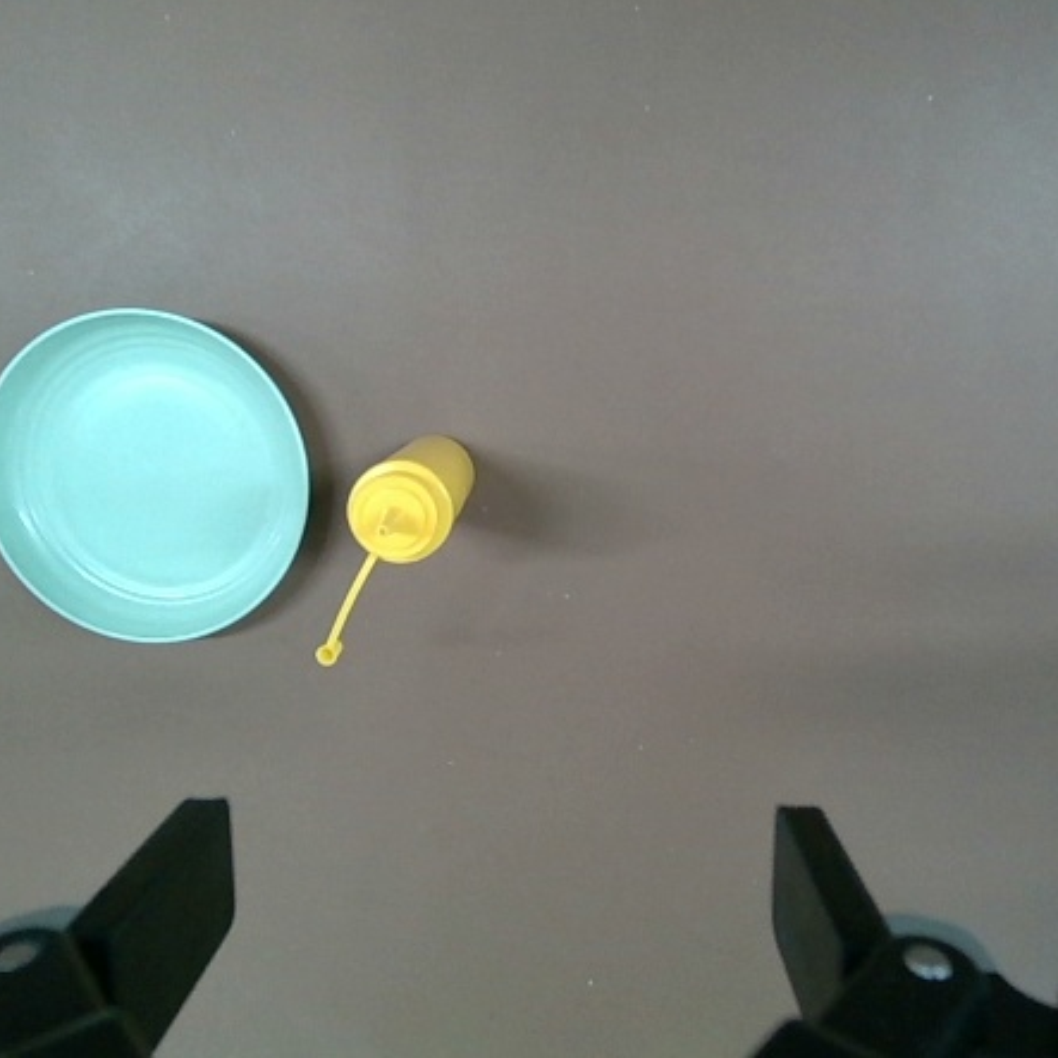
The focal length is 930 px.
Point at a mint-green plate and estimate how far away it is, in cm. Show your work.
Position in the image: (144, 474)
Edges: (143, 311), (143, 641)
Size in the image = 641 - 311 = 330 px
Physical size ≈ 19.7 cm
Depth = focal length · physical size / size in the image = 930 · 19.7 / 330 = 55.5 cm
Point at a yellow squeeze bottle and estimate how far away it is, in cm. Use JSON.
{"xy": [409, 497], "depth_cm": 40.7}
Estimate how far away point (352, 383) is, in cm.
55.2
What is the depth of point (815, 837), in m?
0.133
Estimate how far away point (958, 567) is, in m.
0.558
